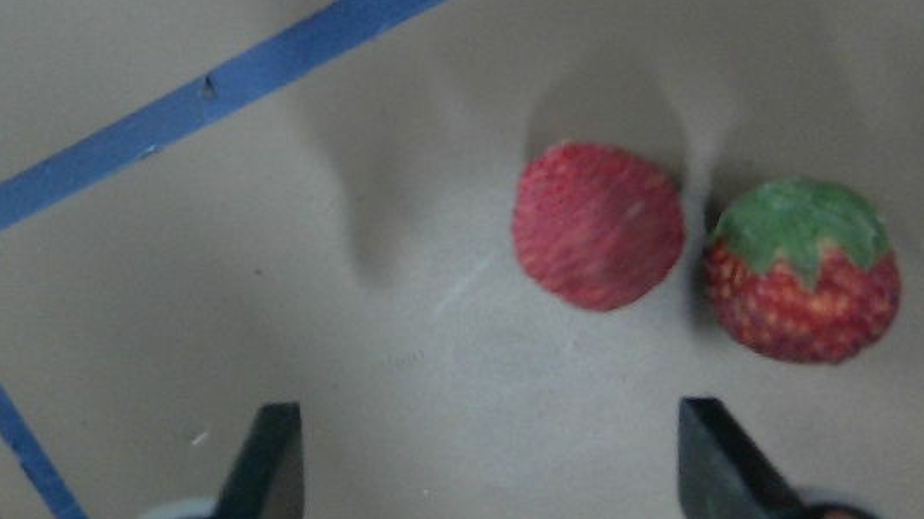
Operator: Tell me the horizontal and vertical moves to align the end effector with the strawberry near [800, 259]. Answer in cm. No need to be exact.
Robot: 5 centimeters to the right; 4 centimeters up
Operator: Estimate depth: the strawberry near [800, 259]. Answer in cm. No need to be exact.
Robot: 13 centimeters
